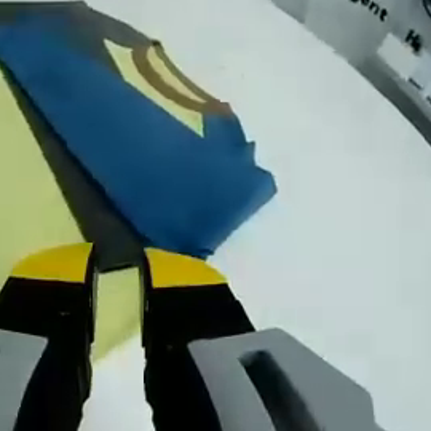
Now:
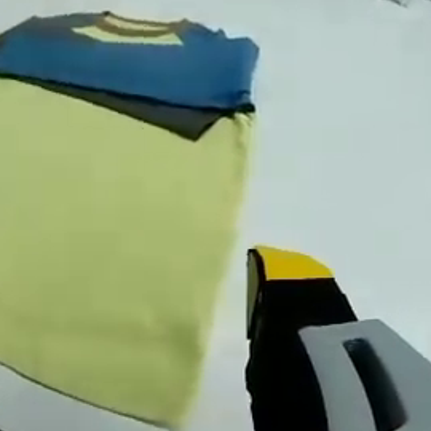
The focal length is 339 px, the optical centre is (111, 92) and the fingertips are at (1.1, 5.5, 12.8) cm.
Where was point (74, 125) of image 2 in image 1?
[3, 162]
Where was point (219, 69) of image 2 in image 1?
[202, 204]
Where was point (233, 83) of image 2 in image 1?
[204, 229]
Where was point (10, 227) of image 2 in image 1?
out of view
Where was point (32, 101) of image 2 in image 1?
out of view
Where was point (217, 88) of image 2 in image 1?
[180, 226]
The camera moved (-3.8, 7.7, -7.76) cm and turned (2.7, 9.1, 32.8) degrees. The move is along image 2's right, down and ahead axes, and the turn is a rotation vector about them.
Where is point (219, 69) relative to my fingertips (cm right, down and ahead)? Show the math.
In image 1: (202, 204)
Lens distortion: significant, but it mostly cancels in the depth
Corrected for the turn = (202, 204) rotated by (-2.7, -9.1, -32.8) degrees = (198, 165)
Disparity in y = 165 - 69 = 96 px
Pixels from centre = 165 - 92 = 73 px
Depth = (focal length * move down - pixels from centre * move ahead) / disparity = (339 * 7.7 - 73 * (-7.76)) / 96 = (2610.3 - (-566.48)) / 96 = 3176.78 / 96 = 33.1 cm
Right of the camera ≈ 10.9 cm
Down from the camera ≈ -2.4 cm
From the fingertips = (right, down, depth) - fingertips = (10.9, -2.4, 33.1) - (1.1, 5.5, 12.8) = (9.8, -7.9, 20.3) cm
Between the fingers? no
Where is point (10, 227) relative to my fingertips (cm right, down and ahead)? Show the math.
In image 1: out of view, so can't triangulate
Estimated depth ≈ 20.0 cm
Right of the camera ≈ -6.5 cm
Down from the camera ≈ 8.7 cm
From the fingertips = (right, down, depth) - fingertips = (-6.5, 8.7, 20.0) - (1.1, 5.5, 12.8) = (-7.6, 3.2, 7.2) cm
Between the fingers? no
